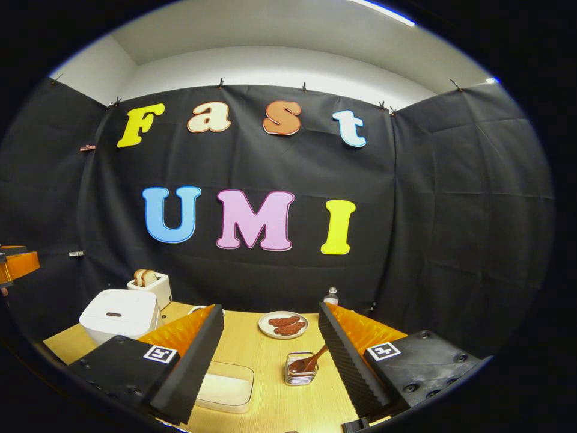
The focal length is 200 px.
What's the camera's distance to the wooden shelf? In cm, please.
No wooden shelf in this image
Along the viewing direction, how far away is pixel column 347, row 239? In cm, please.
94.9 cm
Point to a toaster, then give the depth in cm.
column 155, row 288, 61.0 cm
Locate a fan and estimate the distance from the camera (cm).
Not found
